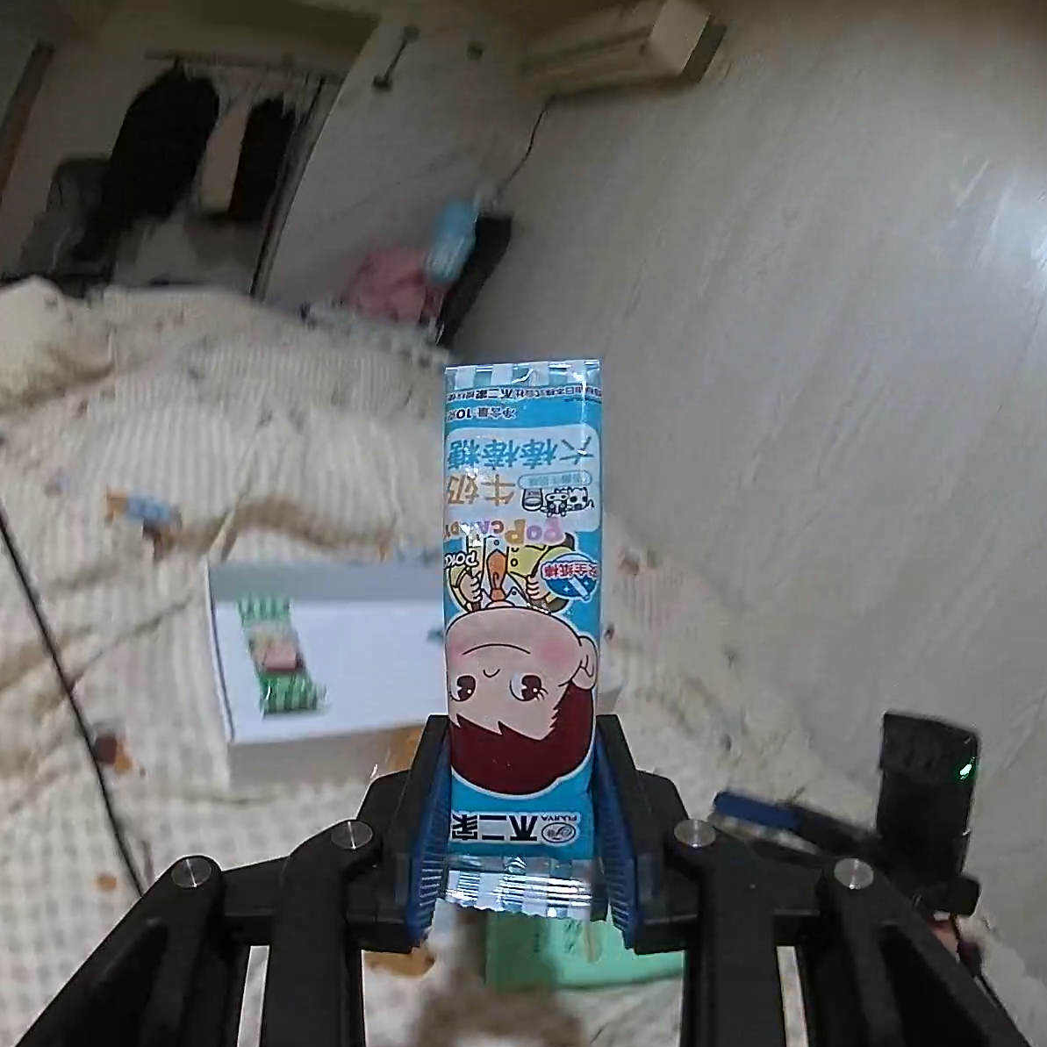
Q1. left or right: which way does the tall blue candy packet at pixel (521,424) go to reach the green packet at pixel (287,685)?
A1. left

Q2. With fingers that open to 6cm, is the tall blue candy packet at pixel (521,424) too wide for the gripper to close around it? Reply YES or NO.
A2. NO

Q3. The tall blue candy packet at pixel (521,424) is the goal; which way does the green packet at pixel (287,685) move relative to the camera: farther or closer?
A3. closer

